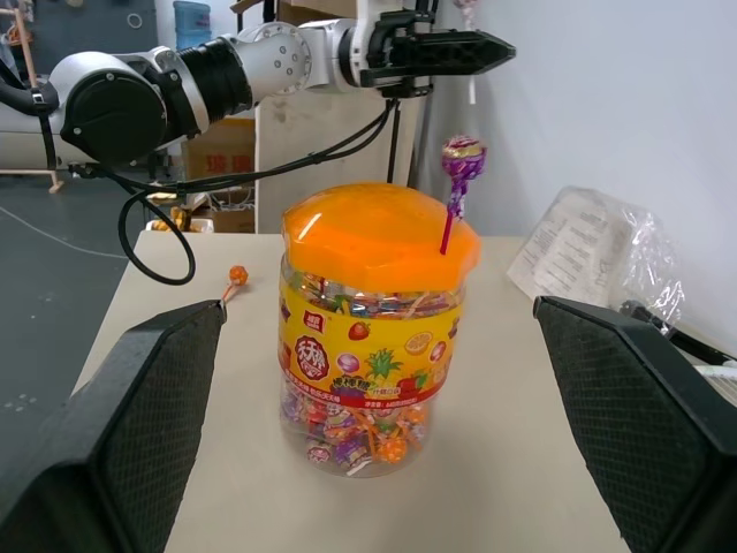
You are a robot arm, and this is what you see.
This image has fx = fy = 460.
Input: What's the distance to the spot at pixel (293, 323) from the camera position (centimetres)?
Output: 30.2 centimeters
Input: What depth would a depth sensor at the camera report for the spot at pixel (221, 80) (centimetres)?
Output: 34.4 centimeters
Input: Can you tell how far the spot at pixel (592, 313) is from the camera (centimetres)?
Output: 8.4 centimeters
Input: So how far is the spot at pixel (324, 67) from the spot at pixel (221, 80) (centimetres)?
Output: 9.3 centimeters
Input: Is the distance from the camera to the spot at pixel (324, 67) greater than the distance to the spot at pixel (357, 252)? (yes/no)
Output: Yes
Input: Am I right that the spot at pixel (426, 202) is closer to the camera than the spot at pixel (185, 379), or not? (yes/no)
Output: No
